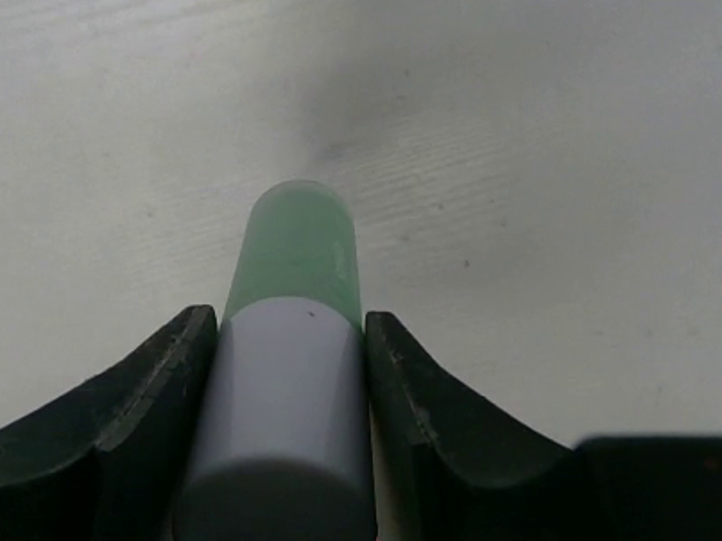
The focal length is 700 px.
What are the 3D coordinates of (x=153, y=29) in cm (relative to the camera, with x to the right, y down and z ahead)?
(-7.0, -8.1, 22.8)

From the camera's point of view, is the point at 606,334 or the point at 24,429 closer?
the point at 24,429

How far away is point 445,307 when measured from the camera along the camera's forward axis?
273 mm

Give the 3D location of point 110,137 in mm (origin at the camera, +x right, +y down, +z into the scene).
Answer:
(-89, -47, 242)

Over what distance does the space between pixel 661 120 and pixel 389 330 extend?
0.17m

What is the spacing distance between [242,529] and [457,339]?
189 mm

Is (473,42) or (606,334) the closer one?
(473,42)

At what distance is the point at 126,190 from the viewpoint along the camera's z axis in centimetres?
25.1

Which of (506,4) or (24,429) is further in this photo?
(506,4)

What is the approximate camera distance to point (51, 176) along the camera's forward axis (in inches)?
9.76

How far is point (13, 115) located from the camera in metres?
0.24

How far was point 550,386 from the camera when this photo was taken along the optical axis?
0.946ft

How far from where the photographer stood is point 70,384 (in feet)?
0.93

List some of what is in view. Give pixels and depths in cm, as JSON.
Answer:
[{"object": "bottle", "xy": [289, 393], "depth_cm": 10.6}]

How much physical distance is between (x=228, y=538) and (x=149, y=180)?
0.18 m

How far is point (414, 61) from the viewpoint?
23.5 centimetres

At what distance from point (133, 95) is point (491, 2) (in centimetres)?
12.5

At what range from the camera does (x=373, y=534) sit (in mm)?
101
